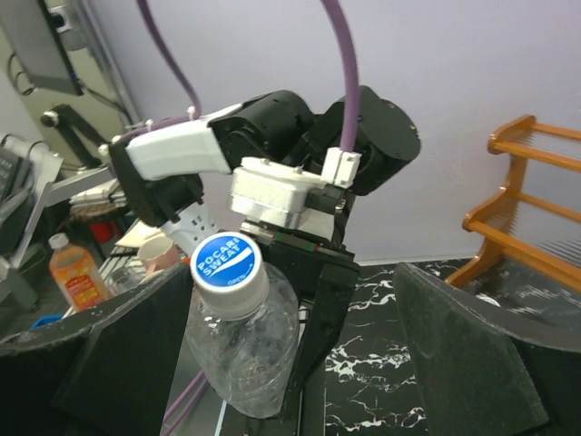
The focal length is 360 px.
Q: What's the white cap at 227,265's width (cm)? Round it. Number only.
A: 3
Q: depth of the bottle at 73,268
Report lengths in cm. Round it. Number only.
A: 75
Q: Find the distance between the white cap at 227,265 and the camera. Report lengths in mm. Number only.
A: 143
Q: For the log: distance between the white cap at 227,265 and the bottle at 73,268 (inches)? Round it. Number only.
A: 29
